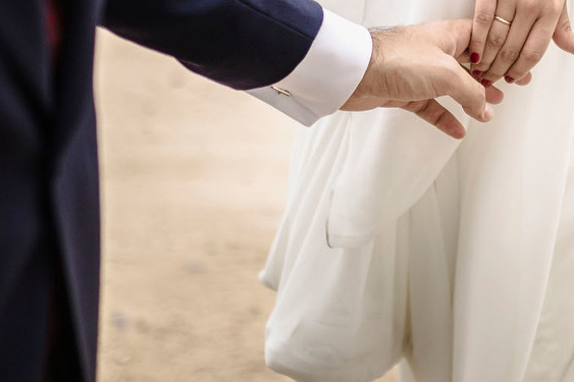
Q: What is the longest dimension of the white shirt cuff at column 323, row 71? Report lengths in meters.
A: Looks like 0.125 meters.
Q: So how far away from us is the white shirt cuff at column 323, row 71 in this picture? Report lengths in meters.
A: 2.022 meters, roughly.
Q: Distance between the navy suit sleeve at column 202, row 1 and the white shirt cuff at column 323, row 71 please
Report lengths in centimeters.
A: Somewhere around 17.6 centimeters.
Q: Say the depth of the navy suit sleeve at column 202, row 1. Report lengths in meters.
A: Estimated at 1.919 meters.
